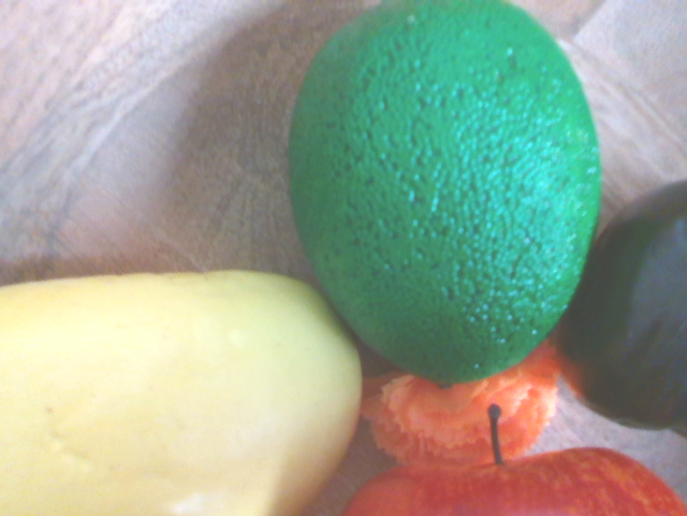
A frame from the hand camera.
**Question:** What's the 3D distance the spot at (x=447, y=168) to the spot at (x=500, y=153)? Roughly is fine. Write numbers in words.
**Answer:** Nine millimetres.

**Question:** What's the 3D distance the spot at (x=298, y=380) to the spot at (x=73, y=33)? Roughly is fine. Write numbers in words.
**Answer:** Eighty-seven millimetres.

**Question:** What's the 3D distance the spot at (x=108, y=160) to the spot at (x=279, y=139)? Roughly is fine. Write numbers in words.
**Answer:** Thirty-seven millimetres.

